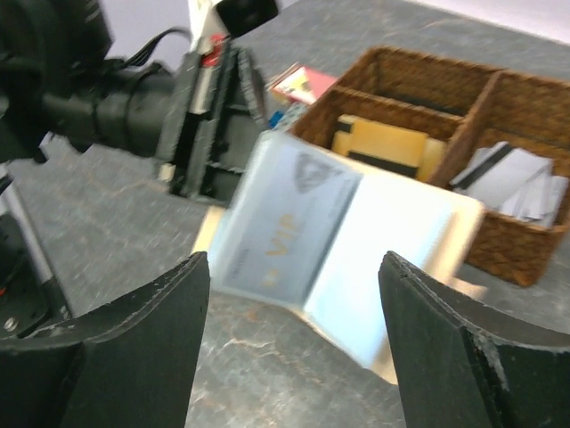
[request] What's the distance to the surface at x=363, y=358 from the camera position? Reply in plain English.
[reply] About 19.1 cm from the camera.
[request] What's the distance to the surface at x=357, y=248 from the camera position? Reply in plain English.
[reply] About 21.6 cm from the camera.
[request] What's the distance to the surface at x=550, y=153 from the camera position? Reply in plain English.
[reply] About 40.5 cm from the camera.
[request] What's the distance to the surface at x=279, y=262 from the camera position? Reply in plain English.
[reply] About 22.1 cm from the camera.
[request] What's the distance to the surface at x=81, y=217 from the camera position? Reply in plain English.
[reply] About 49.2 cm from the camera.
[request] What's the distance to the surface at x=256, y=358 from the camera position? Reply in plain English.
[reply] About 33.5 cm from the camera.
